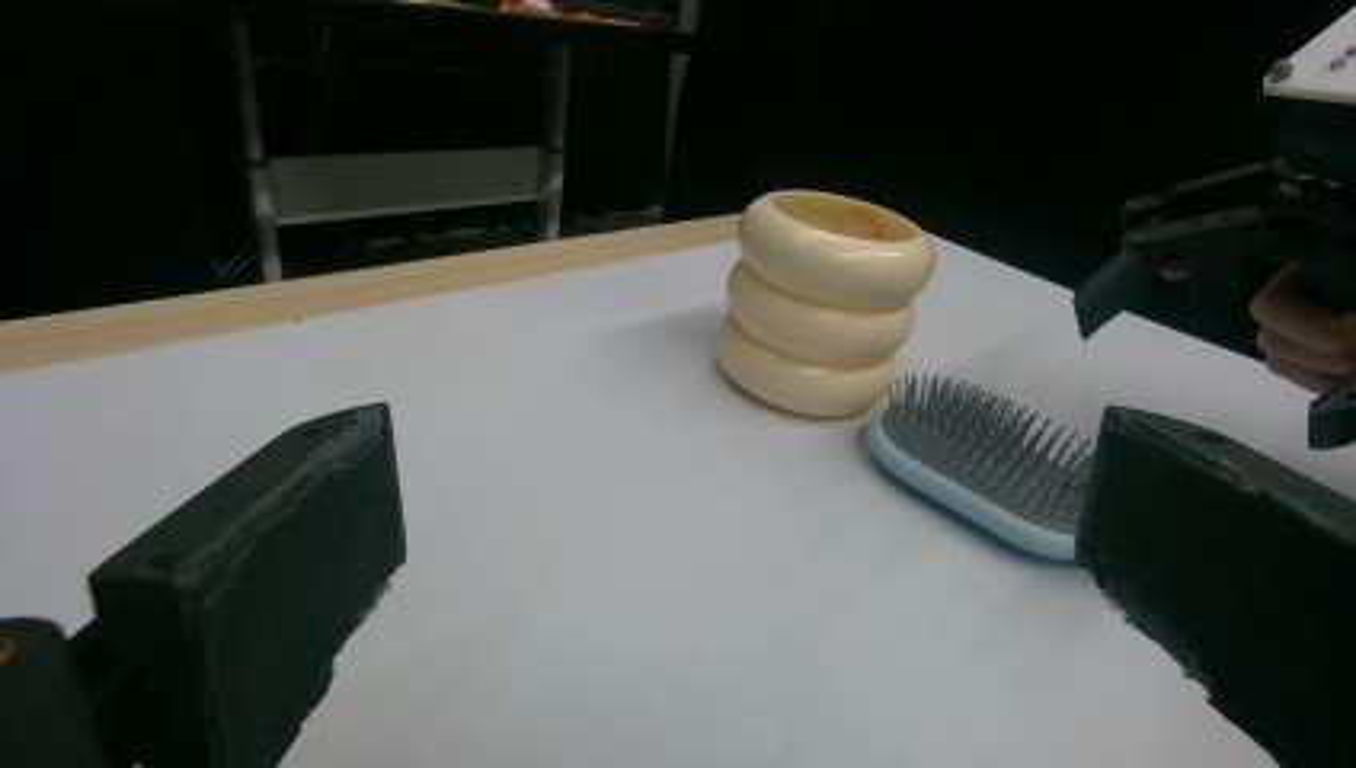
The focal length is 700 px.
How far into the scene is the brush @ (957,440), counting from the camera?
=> From the lens, the brush @ (957,440) is about 329 millimetres away.
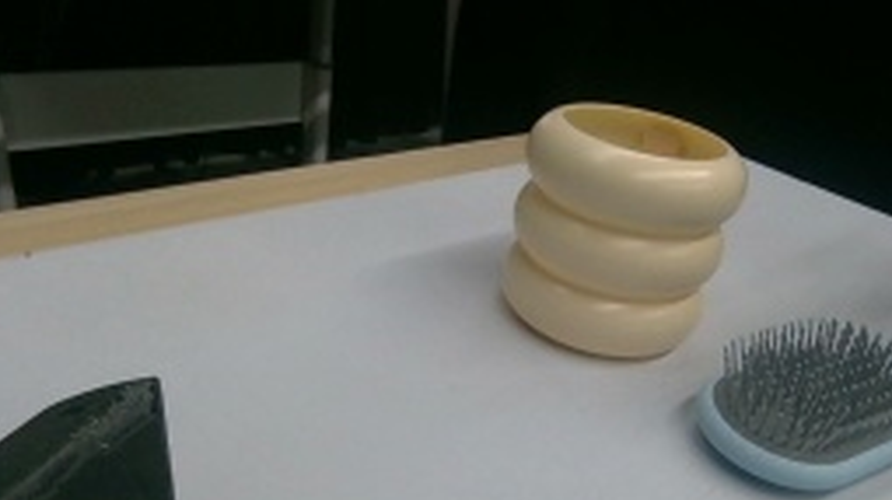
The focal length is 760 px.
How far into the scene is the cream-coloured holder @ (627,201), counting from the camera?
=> From the lens, the cream-coloured holder @ (627,201) is about 319 millimetres away.
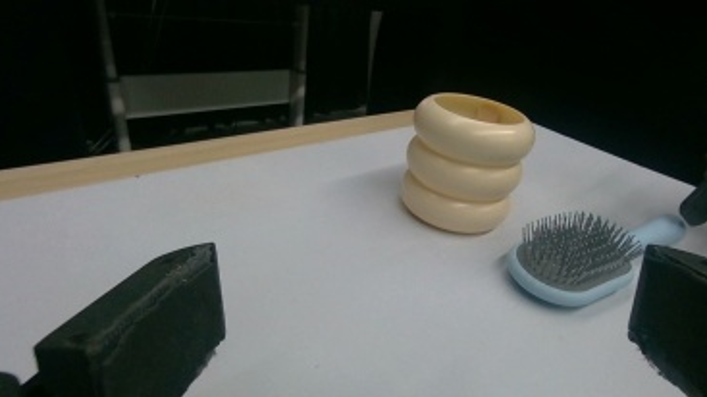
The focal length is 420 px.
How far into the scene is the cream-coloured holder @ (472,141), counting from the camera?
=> From the lens, the cream-coloured holder @ (472,141) is about 318 millimetres away.
